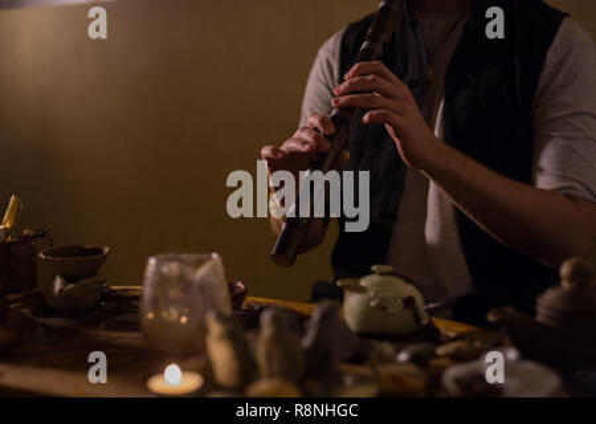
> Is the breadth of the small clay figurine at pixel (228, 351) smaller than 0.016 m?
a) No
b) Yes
a)
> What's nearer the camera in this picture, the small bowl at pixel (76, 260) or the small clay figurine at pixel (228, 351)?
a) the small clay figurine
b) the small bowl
a)
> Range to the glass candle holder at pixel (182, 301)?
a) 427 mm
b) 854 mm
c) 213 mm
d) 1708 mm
b)
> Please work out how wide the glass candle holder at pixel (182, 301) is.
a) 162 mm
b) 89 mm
b)
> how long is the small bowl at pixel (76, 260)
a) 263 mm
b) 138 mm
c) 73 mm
c)
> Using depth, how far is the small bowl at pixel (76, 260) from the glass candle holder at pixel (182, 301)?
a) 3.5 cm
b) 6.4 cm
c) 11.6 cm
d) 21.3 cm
d)
